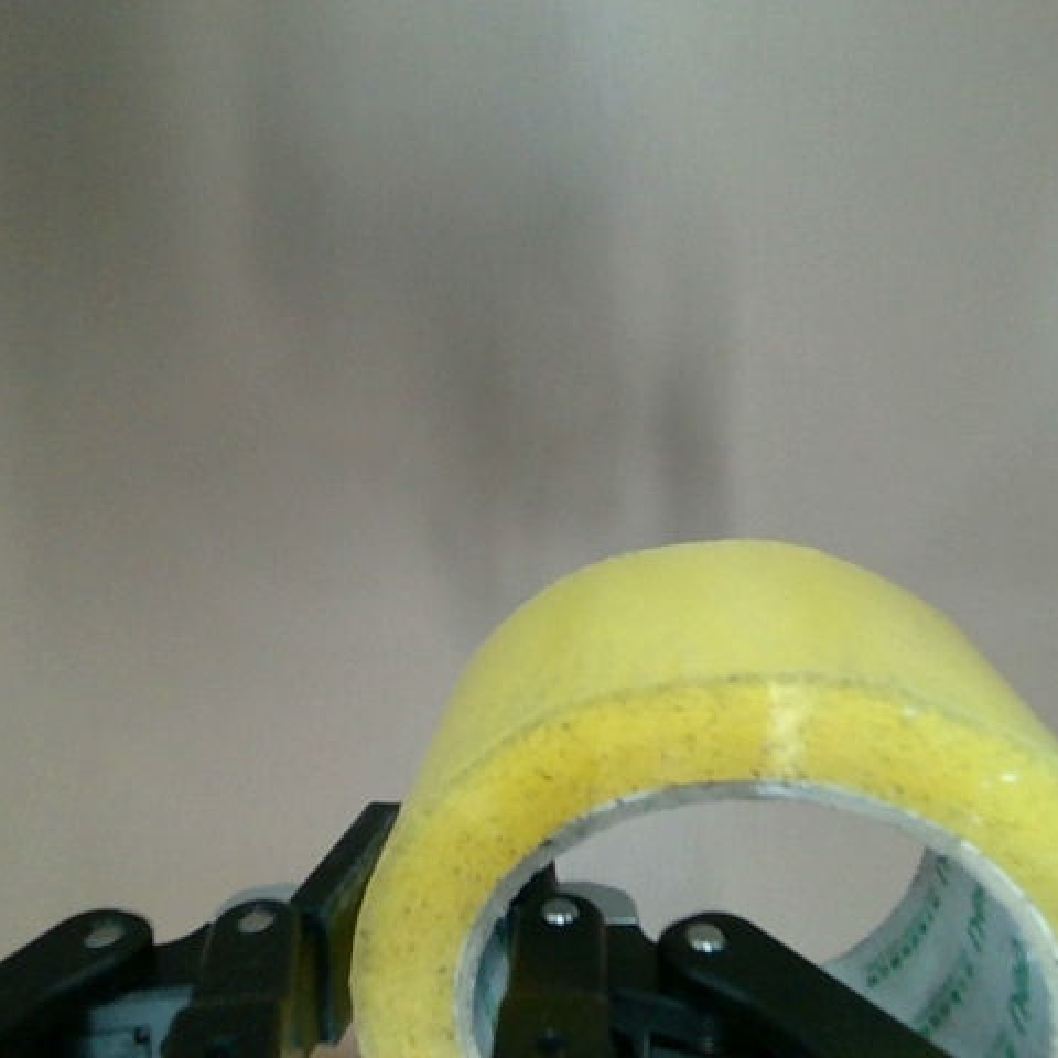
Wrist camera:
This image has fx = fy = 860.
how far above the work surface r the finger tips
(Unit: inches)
6.9 in
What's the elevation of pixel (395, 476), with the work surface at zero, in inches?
0.0 in
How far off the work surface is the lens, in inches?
13.2 in
